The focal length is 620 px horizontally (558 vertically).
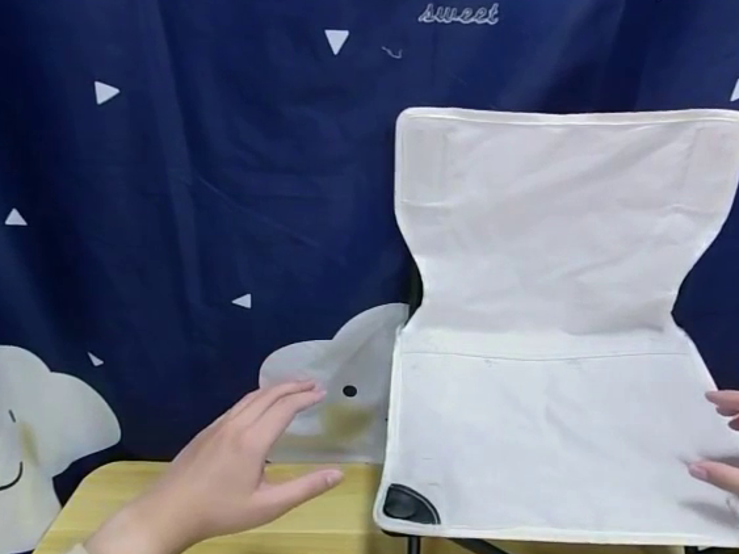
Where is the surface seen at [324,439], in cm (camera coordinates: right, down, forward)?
(-6.1, 24.3, 81.0)

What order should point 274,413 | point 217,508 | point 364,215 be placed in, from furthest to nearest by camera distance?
1. point 364,215
2. point 274,413
3. point 217,508

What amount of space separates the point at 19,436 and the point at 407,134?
0.597 meters

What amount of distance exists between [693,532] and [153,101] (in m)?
0.660

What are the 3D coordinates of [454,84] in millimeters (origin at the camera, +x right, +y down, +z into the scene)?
(85, -208, 636)

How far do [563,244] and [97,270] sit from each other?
534 mm

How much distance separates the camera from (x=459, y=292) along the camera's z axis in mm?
671

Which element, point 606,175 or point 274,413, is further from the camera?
point 606,175

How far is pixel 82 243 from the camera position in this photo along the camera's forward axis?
738 mm

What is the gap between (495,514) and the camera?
0.455 m

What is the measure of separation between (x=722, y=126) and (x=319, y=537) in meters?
0.647

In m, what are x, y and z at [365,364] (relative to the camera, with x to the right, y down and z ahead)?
(-0.005, 0.125, 0.785)

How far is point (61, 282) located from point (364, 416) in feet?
1.350

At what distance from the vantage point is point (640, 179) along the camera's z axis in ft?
1.983

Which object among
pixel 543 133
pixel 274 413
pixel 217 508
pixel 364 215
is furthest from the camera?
pixel 364 215

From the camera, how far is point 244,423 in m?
0.454

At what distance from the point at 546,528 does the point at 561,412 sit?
0.173 metres

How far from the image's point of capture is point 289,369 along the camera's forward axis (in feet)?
2.549

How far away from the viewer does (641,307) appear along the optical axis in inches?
25.57

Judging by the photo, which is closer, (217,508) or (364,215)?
(217,508)

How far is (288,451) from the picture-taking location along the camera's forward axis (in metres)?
0.819

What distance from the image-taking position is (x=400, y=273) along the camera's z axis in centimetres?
73.0
